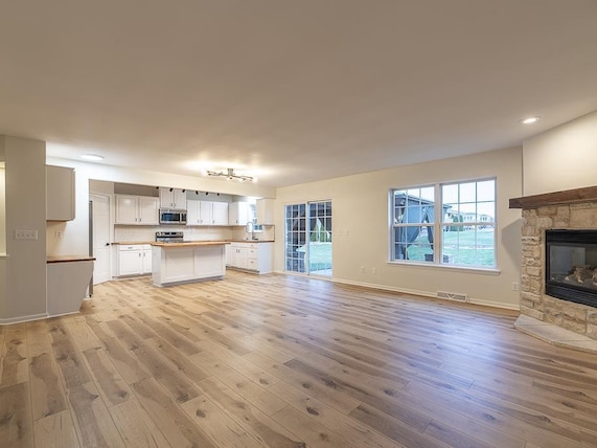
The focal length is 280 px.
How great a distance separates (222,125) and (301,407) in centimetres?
283

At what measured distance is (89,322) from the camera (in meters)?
3.58

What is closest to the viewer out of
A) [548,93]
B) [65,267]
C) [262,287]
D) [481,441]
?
[481,441]

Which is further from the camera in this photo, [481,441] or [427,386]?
[427,386]

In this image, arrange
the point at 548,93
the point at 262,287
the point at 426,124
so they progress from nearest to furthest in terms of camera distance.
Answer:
the point at 548,93 < the point at 426,124 < the point at 262,287

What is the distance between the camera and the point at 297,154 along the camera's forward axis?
4462 millimetres

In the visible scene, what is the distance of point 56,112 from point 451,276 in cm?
580

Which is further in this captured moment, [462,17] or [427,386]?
[427,386]

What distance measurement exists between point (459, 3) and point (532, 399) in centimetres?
257

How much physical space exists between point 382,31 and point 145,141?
3.28 metres

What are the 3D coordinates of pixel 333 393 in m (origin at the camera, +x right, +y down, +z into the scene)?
(0.25, 1.23, 2.06)

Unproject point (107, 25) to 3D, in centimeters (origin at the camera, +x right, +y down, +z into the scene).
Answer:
(-111, -115, 162)

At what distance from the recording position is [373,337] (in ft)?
10.2

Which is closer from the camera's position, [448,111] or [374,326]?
[448,111]

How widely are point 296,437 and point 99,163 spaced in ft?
17.6

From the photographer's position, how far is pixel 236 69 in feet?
6.86

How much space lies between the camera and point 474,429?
171 cm

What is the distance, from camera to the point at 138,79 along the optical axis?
7.24 feet

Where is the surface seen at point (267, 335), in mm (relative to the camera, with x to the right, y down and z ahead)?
(-361, 1264, 3194)

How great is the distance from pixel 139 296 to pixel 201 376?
343cm

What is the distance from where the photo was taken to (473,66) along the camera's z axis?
2109mm

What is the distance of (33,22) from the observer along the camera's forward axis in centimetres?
158

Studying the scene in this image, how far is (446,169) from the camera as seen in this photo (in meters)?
4.91
